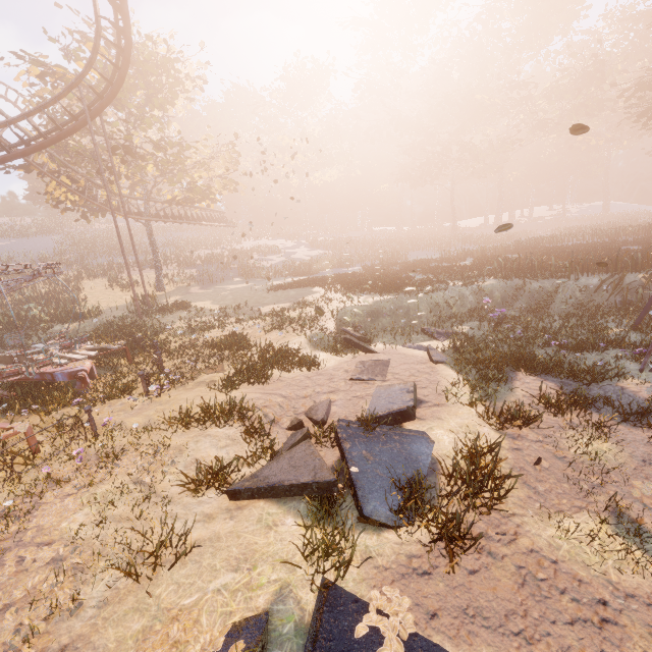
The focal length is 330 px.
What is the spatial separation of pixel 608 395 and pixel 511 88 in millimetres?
52992

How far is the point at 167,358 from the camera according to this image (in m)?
12.4

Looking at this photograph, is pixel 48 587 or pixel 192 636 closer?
pixel 192 636

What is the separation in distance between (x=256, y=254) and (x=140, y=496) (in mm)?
42858

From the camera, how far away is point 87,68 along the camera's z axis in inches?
619

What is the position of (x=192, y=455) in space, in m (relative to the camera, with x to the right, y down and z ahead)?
(-2.62, 2.54, 6.37)

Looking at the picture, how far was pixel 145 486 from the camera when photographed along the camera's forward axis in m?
5.68

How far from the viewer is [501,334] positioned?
11.3 metres

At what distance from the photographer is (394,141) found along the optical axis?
55125mm

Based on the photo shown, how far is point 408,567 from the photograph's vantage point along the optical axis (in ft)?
13.1

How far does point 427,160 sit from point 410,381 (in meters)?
49.1

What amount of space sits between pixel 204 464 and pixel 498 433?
5.55 meters

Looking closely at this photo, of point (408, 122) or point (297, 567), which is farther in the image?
point (408, 122)

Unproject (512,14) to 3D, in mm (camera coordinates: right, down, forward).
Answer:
(25912, -43140, 45188)

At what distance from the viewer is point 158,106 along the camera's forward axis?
24.5 meters

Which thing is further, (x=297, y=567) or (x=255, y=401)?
(x=255, y=401)

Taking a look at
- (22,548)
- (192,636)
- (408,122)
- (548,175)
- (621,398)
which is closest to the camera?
(192,636)

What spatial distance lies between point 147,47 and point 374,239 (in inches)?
1318

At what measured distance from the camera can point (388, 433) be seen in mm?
6414

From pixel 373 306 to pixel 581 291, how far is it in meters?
8.64

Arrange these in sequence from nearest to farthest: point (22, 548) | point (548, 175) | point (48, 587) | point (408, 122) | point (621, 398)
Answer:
point (48, 587)
point (22, 548)
point (621, 398)
point (408, 122)
point (548, 175)

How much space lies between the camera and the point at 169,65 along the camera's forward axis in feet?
79.8

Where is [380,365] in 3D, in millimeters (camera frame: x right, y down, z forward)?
(1718, 1236, 10273)
